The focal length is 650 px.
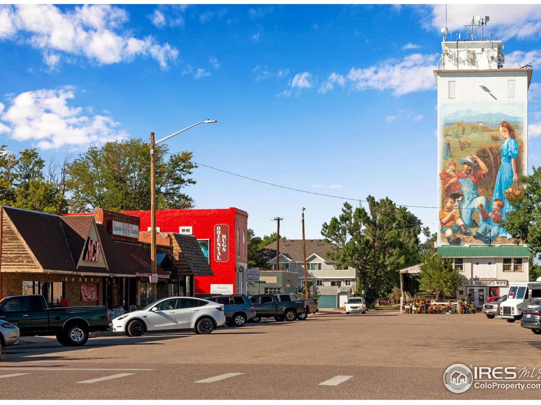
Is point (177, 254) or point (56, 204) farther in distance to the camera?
point (56, 204)

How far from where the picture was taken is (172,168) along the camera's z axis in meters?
77.5

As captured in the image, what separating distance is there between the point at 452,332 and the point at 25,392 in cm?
2277

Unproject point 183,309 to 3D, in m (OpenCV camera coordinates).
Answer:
(-3.57, 4.43, 26.64)

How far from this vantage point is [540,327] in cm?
2779

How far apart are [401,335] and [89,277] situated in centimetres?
1716

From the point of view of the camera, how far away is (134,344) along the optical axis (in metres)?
21.9

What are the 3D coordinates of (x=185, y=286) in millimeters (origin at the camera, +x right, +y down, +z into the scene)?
(-6466, 6380, 49281)

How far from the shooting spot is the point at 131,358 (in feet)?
54.5

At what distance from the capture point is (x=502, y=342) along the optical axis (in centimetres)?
2222

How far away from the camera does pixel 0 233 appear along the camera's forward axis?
2842cm

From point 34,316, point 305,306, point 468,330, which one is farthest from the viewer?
point 305,306

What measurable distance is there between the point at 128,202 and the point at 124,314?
49.7 metres

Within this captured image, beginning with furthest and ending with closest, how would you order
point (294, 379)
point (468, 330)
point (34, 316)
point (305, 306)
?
1. point (305, 306)
2. point (468, 330)
3. point (34, 316)
4. point (294, 379)

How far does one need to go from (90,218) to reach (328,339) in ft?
50.9

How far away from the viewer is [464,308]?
6578 centimetres

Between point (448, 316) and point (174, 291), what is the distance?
2326 cm

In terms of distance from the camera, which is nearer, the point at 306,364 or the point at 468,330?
the point at 306,364

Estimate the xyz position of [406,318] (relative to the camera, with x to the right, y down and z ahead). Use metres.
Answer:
(10.21, 8.71, 48.78)

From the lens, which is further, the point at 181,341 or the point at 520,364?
the point at 181,341

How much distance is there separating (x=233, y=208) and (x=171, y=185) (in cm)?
2263

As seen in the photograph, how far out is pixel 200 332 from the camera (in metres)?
27.0

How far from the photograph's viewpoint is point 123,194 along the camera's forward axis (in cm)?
7498
